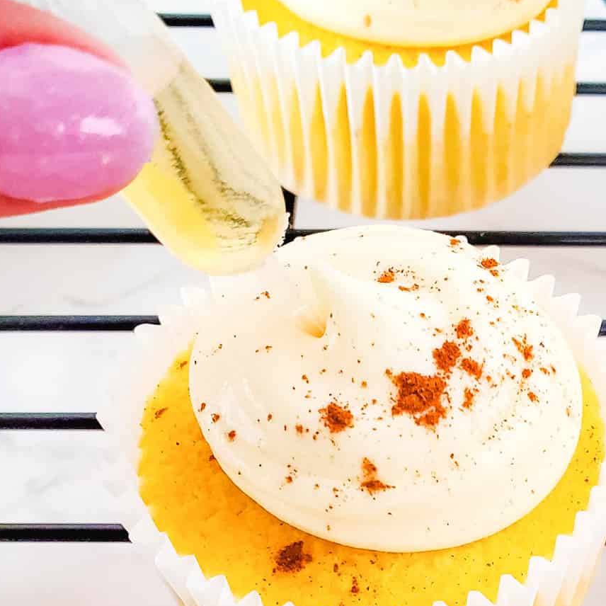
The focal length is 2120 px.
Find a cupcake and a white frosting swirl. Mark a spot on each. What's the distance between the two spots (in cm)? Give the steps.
Cupcake: at (374, 476), depth ~ 28.0 cm
White frosting swirl: at (387, 389), depth ~ 28.4 cm
Offset across the image ~ 1.2 cm
Depth offset = 28.4 - 28.0 = 0.4 cm
Straight-line distance = sqrt(offset across the image**2 + depth offset**2) = sqrt(1.2**2 + 0.4**2) = 1.3 cm
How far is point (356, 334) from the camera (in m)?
0.285
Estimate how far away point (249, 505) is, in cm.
29.2
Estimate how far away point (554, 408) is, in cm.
29.1
